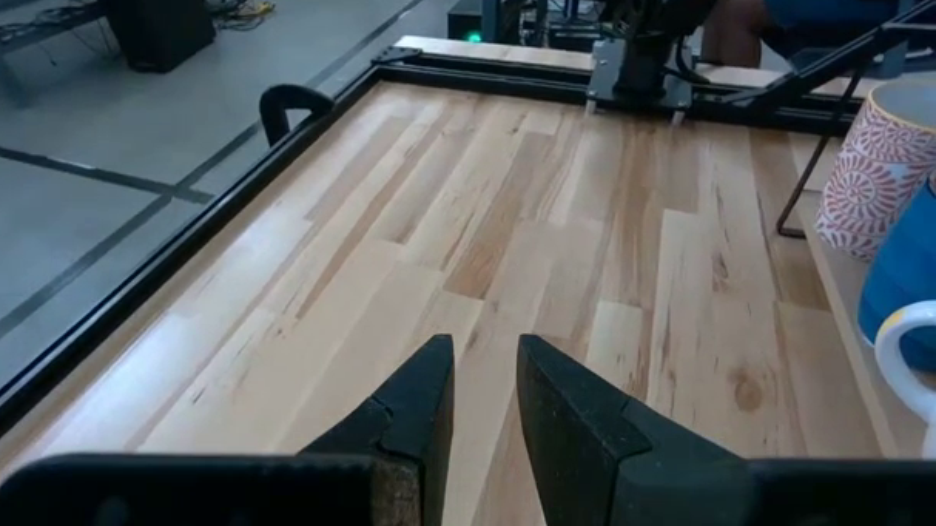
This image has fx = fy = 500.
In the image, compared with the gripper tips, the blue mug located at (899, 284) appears higher.
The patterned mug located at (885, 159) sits 36.0 centimetres from the gripper's fingertips.
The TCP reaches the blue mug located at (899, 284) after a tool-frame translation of 25.5 centimetres to the right, 5.1 centimetres down and 17.4 centimetres forward.
